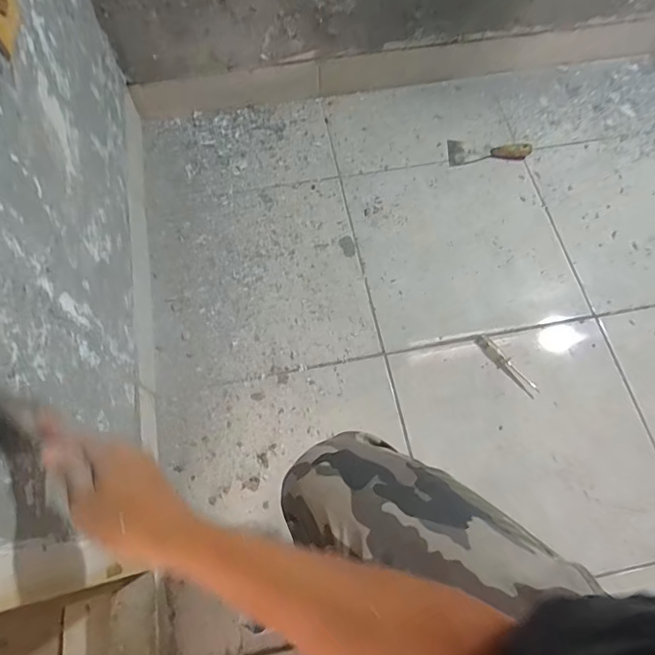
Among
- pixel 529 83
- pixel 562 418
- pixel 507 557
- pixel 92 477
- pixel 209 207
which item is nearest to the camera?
pixel 92 477

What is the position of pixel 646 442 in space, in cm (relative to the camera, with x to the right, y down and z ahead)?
(53.3, 19.3, 76.2)

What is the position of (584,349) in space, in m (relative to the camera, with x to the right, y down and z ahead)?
(0.459, 0.040, 0.815)

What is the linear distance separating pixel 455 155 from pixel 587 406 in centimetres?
56.6

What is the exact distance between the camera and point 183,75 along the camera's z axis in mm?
919

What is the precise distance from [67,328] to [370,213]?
60.7 centimetres

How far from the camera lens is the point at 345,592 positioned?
31.6 cm

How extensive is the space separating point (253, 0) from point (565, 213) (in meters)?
0.715

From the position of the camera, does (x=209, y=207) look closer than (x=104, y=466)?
No

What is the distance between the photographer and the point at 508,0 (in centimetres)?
91.0

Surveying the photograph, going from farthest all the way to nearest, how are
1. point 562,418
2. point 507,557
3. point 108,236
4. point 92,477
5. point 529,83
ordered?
point 529,83, point 562,418, point 108,236, point 507,557, point 92,477

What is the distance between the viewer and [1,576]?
34.4cm

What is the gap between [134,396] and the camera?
27.06 inches

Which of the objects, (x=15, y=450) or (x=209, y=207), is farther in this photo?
(x=209, y=207)

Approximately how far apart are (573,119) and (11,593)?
122.3 cm

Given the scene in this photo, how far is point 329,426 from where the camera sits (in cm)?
76.7

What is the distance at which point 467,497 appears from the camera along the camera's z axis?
472 millimetres

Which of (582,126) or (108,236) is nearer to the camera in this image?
(108,236)

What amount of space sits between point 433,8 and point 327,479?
0.906m

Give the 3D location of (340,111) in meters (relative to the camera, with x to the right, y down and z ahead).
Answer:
(0.028, -0.482, 1.016)

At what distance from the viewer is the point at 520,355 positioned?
2.647 feet

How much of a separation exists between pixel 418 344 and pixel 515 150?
48.9cm

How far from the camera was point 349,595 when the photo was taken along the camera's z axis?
1.035ft
